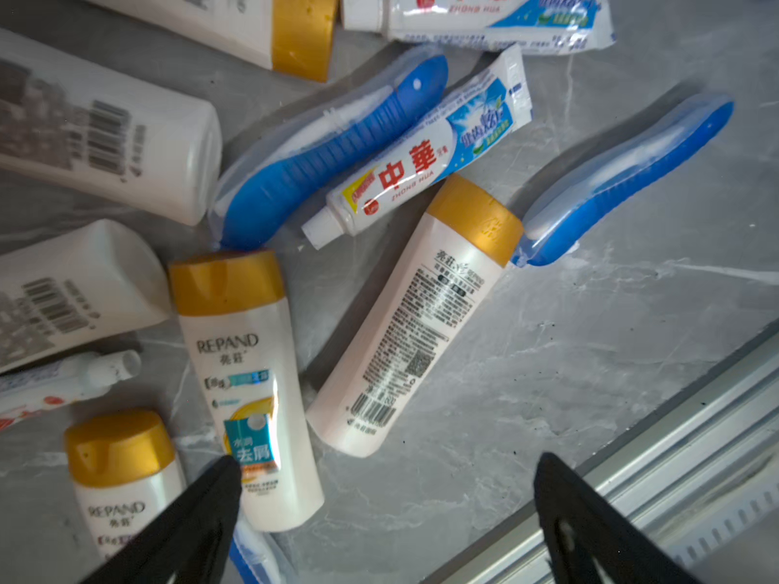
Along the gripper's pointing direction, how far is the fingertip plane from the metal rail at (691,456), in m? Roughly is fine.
It's 0.08 m.
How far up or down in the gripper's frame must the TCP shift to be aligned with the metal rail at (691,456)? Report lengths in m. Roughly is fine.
Move 0.11 m down.
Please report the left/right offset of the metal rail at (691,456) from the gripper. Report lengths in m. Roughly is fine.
It comes to 0.20 m to the right.
